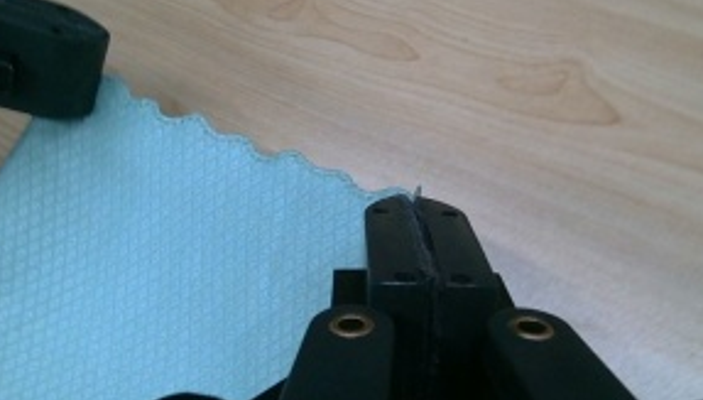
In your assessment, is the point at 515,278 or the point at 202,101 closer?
the point at 515,278

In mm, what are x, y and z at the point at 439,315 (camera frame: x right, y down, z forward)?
(13, 17, 76)

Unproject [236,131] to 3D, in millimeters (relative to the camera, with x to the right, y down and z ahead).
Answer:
(-38, -23, 180)

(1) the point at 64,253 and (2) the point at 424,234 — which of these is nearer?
(2) the point at 424,234

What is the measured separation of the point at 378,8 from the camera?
19.9cm

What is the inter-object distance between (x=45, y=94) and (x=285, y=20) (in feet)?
0.32

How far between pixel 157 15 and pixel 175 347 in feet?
0.49

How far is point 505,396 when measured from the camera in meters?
0.06

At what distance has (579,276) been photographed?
0.13 meters

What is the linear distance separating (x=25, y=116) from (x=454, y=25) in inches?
6.34

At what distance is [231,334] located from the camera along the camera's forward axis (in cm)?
12.4

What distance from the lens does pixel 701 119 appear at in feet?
0.49

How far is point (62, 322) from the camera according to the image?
0.12 m

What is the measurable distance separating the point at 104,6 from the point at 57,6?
0.10 m

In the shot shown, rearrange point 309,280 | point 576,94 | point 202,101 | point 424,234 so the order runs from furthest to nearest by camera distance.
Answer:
point 202,101
point 576,94
point 309,280
point 424,234

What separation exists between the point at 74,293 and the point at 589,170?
0.450ft

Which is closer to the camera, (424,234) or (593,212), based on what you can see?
(424,234)

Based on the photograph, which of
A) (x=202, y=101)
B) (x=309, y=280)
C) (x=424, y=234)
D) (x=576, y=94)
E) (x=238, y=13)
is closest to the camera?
(x=424, y=234)

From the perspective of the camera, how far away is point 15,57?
0.13 m

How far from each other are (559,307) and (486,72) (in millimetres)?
82

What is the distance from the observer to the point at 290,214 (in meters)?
0.13

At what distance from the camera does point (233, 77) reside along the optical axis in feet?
0.64

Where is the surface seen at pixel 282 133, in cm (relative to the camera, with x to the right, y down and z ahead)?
(-2.2, -2.1, 17.6)
